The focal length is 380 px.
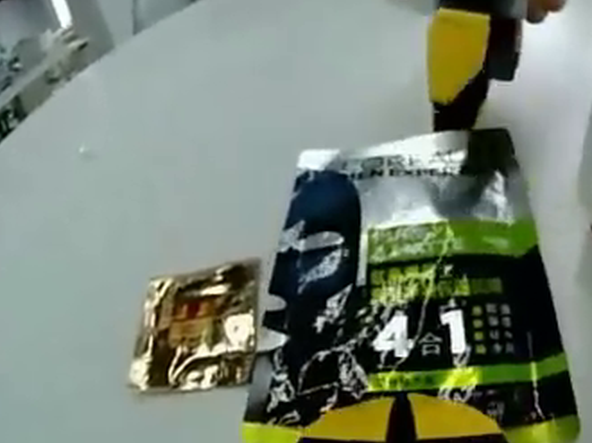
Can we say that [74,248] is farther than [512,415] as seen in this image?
Yes

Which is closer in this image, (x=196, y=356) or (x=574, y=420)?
(x=574, y=420)

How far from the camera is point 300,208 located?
19.9 cm

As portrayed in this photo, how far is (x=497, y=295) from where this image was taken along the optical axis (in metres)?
0.131

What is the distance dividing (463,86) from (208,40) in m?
0.476

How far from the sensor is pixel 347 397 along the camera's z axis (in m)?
0.125

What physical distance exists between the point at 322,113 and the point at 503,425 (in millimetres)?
224

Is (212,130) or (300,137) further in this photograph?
(212,130)

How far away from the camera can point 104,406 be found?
153mm

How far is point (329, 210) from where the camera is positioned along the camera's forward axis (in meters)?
0.191

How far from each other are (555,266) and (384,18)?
0.368 m

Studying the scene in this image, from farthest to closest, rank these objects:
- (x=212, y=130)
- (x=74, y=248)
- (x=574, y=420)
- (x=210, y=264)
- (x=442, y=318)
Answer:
(x=212, y=130) → (x=74, y=248) → (x=210, y=264) → (x=442, y=318) → (x=574, y=420)

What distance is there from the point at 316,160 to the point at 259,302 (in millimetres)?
97

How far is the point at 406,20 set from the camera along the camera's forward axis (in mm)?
377

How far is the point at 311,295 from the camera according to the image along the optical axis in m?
0.160

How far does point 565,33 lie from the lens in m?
0.290

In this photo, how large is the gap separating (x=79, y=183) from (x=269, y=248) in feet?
0.785

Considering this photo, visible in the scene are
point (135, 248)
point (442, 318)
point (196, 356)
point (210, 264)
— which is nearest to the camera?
point (442, 318)

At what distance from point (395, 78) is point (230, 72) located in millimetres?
188

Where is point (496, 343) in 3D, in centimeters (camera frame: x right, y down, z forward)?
(7.0, 4.4, 11.8)

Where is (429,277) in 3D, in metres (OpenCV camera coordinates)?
(0.054, 0.023, 0.146)

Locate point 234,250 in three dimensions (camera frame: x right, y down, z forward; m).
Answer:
(-0.032, 0.014, 0.194)

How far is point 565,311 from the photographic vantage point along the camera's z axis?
4.60 inches
